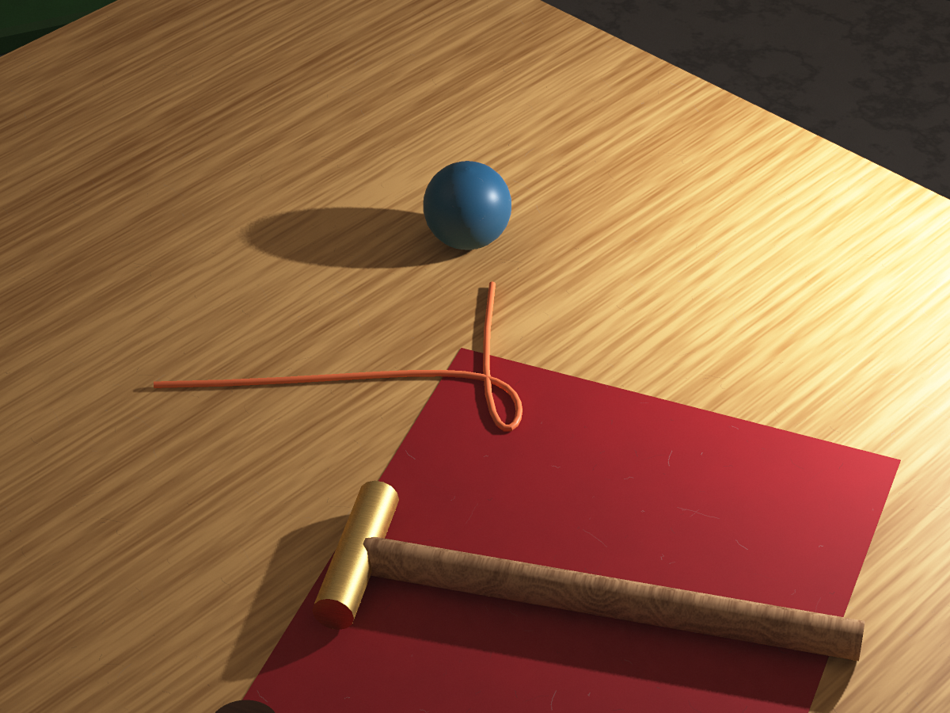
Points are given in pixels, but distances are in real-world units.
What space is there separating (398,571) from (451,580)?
0.034m

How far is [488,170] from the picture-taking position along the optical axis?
1.702 meters

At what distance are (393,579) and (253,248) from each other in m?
0.373

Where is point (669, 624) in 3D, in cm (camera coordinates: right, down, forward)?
(12.1, 16.6, 141.9)

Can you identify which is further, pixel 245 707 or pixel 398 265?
pixel 398 265

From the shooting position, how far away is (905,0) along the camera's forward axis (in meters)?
3.213

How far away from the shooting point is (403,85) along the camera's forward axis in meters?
1.904

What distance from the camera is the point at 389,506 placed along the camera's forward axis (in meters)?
1.484

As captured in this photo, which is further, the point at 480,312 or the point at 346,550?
the point at 480,312

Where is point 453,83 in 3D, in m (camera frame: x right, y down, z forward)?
(-0.018, -0.228, 1.907)

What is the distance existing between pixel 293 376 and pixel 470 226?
0.609 feet

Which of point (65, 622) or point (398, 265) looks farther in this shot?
point (398, 265)

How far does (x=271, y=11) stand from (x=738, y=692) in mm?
855

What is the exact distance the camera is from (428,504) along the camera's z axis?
1.516 m

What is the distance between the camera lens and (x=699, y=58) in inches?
121.79

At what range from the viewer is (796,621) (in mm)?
1402

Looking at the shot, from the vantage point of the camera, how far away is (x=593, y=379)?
1615mm

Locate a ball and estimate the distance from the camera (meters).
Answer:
(467, 205), 1.685 meters
